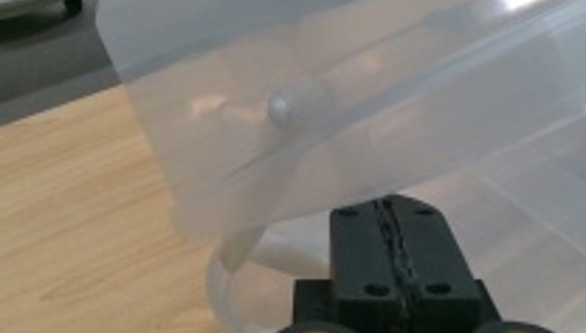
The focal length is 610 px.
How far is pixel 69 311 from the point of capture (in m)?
0.34

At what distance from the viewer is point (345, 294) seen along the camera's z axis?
0.263 feet

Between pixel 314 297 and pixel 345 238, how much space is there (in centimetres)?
1.2

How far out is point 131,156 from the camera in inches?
17.22

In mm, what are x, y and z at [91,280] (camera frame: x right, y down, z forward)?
(-116, 66, 354)

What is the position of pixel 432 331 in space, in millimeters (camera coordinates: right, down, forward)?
(18, 22, 78)

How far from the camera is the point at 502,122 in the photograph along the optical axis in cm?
12.3

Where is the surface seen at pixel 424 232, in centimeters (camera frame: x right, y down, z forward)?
(2.1, 1.1, 9.9)

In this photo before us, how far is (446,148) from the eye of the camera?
12.3 centimetres

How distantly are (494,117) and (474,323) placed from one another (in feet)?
0.19

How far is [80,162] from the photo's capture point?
1.428ft

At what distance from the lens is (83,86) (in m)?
1.58

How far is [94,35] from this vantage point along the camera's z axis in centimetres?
176.4

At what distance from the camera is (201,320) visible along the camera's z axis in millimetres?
328

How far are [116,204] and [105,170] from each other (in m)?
0.04
